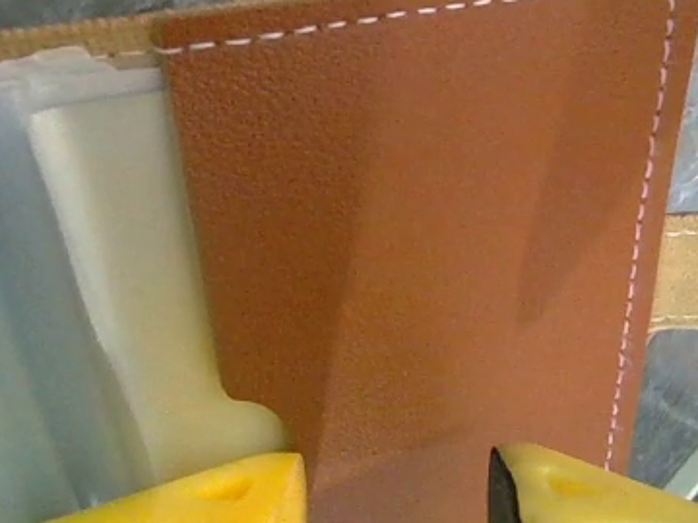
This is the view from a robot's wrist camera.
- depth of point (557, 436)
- 0.112 m.
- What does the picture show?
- A close view of a stitched brown leather-like holder with yellow gripper fingers at the bottom edge.
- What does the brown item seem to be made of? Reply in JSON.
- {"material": "leather or imitation leather"}
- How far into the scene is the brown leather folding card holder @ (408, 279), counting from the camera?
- 0.087 m.
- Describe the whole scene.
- A brown, leather-like item with pale stitching along its edges fills most of the view, with a cream-colored layer and clear plastic at its left. Two yellow gripper fingertips reach in from the bottom. Parts of a grey, mottled surface show at the right.
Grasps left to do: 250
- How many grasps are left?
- 250 grasps
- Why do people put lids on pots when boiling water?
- A lid traps heat, so the water boils faster.
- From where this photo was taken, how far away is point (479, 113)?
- 0.079 m.
